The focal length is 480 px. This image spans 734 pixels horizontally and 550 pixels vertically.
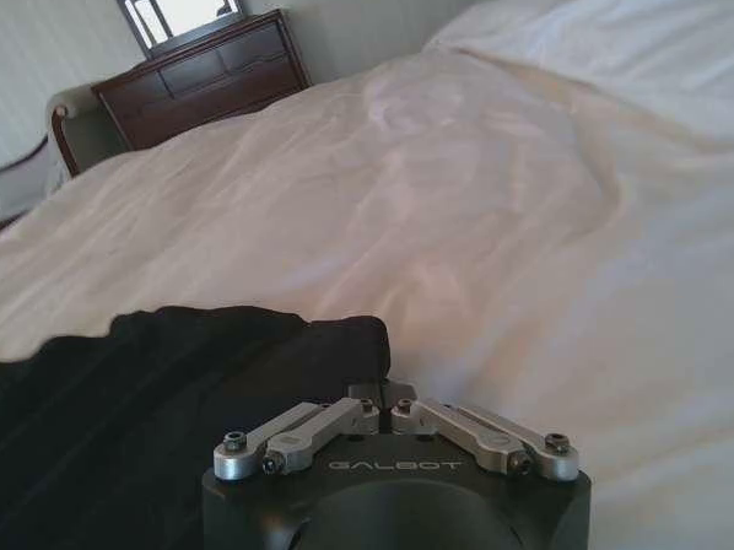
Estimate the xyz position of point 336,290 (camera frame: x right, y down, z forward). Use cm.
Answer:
(-2.4, 1.2, 37.4)

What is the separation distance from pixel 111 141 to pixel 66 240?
244.2 cm

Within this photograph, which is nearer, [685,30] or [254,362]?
[254,362]

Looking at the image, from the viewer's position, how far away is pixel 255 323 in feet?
1.120

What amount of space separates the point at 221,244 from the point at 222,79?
248.2 centimetres

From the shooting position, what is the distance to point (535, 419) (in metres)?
0.212

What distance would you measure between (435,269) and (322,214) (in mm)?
185

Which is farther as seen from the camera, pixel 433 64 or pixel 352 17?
pixel 352 17

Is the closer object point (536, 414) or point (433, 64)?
point (536, 414)

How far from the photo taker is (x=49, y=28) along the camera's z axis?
286.4cm

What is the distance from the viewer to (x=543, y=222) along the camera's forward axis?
0.348 metres

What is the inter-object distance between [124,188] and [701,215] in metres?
0.937

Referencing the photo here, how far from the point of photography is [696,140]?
37.4cm

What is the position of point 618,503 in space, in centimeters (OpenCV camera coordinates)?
(9.0, 8.2, 17.1)

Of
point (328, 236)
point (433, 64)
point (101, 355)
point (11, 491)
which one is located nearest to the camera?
point (11, 491)

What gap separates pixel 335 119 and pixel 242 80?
6.890 ft

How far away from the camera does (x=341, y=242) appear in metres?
0.438

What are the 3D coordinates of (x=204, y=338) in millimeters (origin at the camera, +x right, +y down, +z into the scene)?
(-116, 45, 337)

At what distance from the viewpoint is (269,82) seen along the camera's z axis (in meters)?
2.684

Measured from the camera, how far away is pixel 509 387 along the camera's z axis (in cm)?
23.1

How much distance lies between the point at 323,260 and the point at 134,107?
2773 millimetres

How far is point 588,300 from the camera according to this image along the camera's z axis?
0.253 metres

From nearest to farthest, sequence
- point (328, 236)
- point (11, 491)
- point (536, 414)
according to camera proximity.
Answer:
point (536, 414)
point (11, 491)
point (328, 236)
